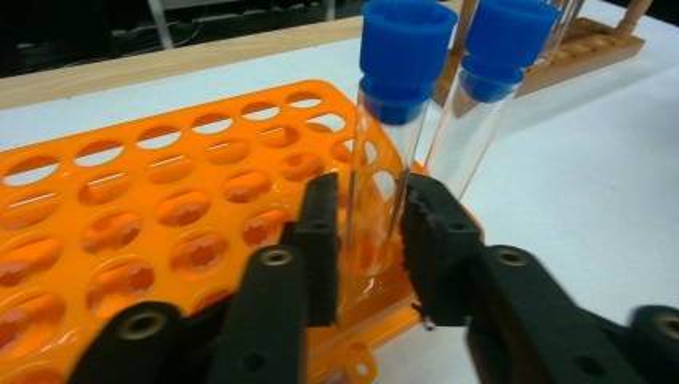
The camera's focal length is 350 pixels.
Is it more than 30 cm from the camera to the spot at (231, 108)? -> No
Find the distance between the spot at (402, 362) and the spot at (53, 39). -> Around 186.1 cm
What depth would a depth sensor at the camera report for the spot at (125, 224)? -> Around 11.5 cm
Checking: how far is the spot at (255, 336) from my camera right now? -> Around 5.1 cm
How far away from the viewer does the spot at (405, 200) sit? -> Around 8.6 cm
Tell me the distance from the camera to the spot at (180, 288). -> Around 9.3 cm
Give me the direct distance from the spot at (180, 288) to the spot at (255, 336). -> Around 5.2 cm
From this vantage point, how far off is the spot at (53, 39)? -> Around 139.6 cm
